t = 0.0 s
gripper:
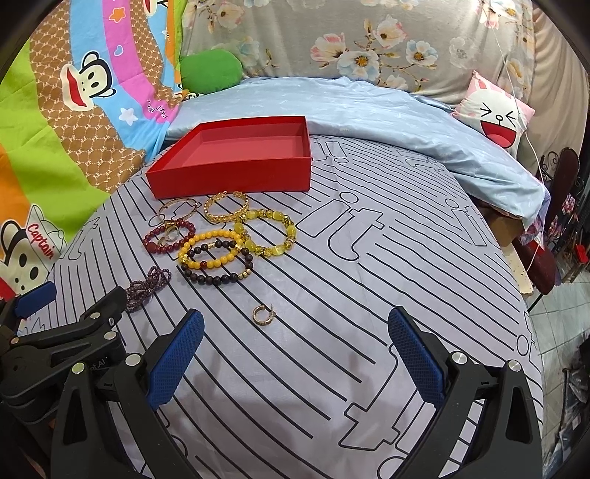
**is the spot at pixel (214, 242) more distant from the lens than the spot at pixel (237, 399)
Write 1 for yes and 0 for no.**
1

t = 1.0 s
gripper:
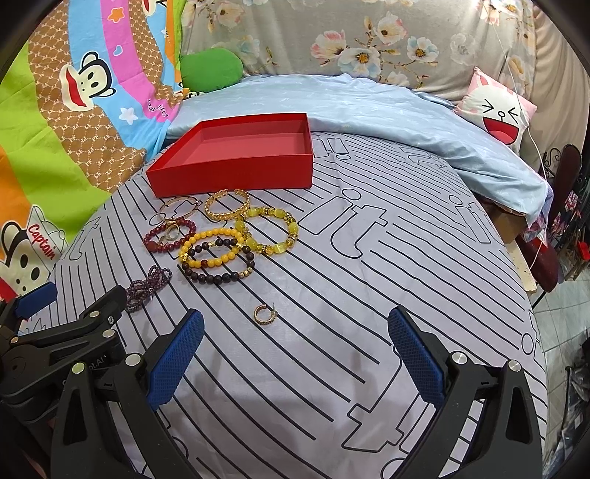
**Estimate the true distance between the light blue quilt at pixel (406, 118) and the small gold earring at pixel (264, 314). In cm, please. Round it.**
63 cm

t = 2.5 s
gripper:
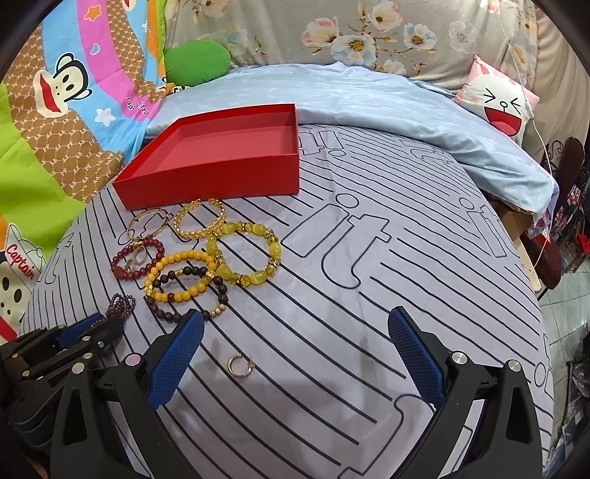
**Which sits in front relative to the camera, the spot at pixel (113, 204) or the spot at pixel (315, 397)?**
the spot at pixel (315, 397)

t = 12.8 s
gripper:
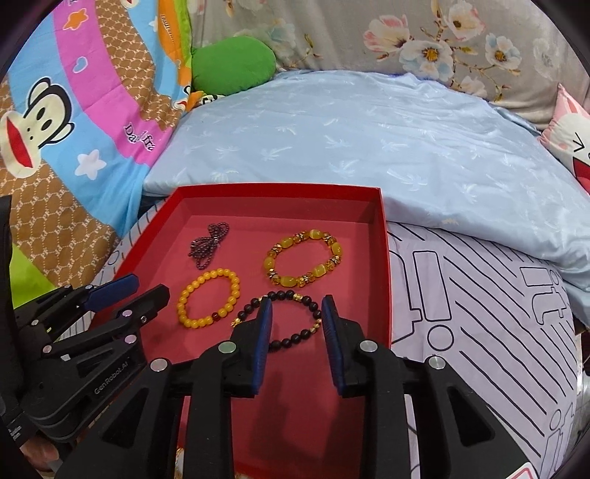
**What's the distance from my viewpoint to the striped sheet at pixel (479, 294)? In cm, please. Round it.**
17 cm

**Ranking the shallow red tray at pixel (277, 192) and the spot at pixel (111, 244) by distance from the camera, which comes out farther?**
the spot at pixel (111, 244)

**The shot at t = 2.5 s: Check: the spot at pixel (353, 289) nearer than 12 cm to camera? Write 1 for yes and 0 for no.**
0

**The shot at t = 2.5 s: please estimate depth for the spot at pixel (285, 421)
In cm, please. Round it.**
11 cm

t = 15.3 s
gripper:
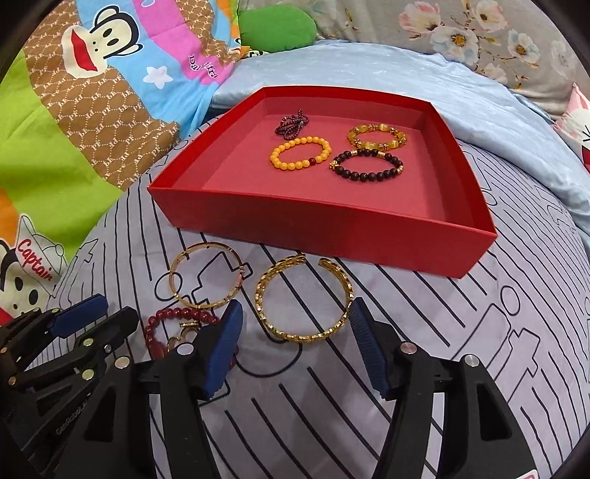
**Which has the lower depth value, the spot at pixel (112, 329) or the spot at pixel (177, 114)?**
the spot at pixel (112, 329)

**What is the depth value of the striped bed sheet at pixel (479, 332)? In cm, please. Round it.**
11 cm

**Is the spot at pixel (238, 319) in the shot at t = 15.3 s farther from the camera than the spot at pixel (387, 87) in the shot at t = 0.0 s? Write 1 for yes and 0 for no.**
0

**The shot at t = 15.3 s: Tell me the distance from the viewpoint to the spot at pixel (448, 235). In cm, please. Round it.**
10 cm

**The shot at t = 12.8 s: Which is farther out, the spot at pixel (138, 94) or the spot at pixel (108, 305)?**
the spot at pixel (138, 94)

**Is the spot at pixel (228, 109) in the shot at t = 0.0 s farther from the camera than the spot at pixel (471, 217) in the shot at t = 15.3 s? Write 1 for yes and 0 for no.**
1

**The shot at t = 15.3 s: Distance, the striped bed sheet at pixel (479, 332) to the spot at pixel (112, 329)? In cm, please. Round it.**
23 cm

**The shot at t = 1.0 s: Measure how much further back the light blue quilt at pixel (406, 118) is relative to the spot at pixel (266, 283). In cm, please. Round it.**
31 cm

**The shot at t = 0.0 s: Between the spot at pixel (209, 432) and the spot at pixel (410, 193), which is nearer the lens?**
the spot at pixel (209, 432)

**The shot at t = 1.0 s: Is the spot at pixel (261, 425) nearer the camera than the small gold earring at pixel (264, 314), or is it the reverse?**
the spot at pixel (261, 425)

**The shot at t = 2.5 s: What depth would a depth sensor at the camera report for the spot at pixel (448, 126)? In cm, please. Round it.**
39 cm

